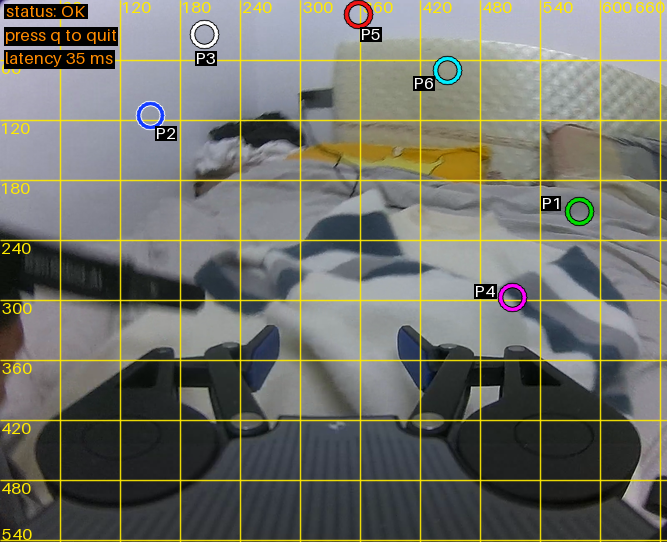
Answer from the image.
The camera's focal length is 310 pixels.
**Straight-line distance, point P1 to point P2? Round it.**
130 cm.

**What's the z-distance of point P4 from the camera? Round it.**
27 cm.

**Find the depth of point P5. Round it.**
96 cm.

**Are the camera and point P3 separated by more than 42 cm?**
Yes.

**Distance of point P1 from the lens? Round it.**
52 cm.

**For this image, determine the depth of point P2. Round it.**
86 cm.

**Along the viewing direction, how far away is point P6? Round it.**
87 cm.

